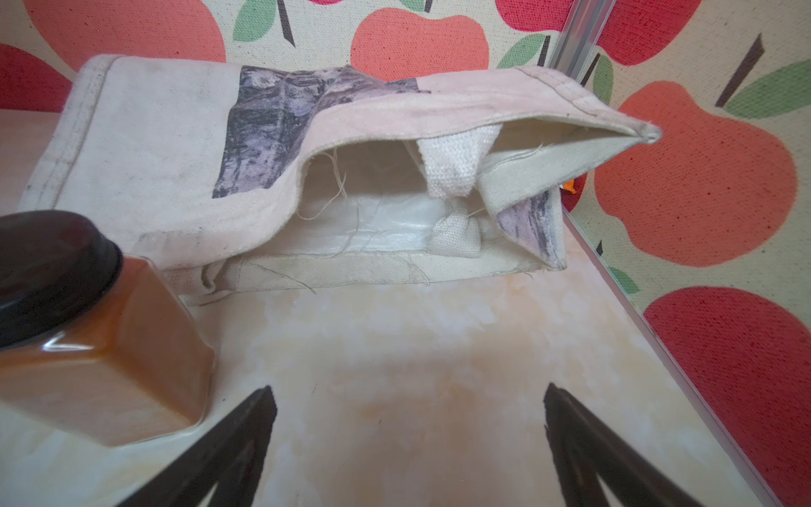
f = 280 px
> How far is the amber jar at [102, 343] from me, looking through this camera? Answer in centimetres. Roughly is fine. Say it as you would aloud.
nine centimetres
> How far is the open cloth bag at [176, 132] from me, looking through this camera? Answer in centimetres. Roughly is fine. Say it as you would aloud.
twenty-two centimetres
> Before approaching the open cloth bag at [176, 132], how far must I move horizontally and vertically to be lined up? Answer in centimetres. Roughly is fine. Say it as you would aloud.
left eighteen centimetres and up six centimetres
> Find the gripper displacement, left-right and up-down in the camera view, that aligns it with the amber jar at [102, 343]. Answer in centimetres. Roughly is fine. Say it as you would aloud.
left ten centimetres and up two centimetres
